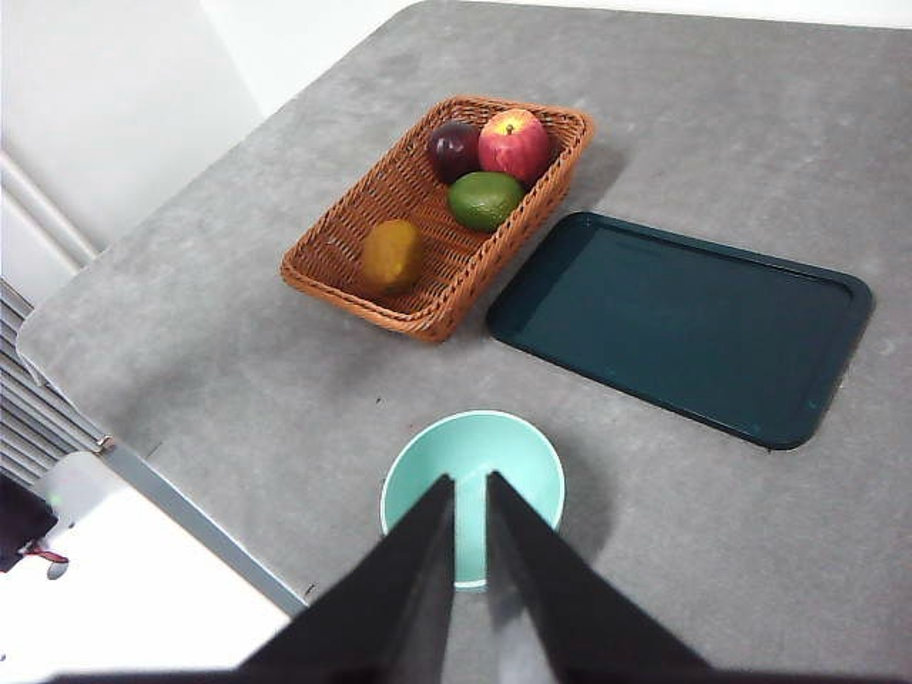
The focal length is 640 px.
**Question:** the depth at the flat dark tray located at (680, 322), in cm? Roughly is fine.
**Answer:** 51 cm.

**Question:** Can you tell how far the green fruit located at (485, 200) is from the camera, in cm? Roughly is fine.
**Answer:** 58 cm.

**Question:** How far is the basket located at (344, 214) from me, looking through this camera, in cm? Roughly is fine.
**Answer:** 63 cm.

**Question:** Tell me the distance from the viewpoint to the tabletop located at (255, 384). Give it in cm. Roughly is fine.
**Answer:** 59 cm.

